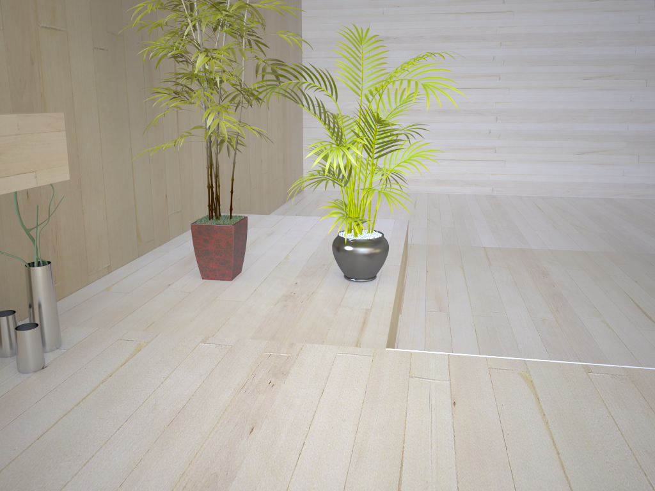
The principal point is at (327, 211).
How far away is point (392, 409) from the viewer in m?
1.50

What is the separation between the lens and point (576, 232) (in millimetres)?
4638

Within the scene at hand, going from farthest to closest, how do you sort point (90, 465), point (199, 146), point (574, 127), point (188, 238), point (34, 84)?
1. point (574, 127)
2. point (199, 146)
3. point (188, 238)
4. point (34, 84)
5. point (90, 465)

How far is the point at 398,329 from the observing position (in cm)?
269

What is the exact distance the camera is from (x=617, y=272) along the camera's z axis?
11.7 ft

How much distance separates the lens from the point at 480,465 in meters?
1.27

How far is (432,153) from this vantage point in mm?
6503

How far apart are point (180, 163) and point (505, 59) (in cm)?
418

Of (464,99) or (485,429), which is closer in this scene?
(485,429)

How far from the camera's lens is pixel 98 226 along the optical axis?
8.49 ft

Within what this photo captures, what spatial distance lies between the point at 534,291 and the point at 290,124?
3.56 meters

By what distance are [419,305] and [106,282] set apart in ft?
5.13

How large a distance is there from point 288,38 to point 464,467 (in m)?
5.27

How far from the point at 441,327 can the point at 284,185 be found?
3.49m

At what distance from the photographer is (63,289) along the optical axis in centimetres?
235

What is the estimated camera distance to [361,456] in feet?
4.27

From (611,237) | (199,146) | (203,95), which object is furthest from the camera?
(611,237)

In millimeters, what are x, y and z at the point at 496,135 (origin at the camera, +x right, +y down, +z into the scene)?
(1896, -856, 6344)

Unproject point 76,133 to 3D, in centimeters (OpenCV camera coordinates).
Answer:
(-106, -33, 240)

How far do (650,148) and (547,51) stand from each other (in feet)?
5.02

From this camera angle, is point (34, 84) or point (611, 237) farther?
point (611, 237)

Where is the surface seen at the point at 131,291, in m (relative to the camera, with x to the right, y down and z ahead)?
(-0.84, 0.34, 2.43)

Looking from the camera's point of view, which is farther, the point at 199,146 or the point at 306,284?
the point at 199,146
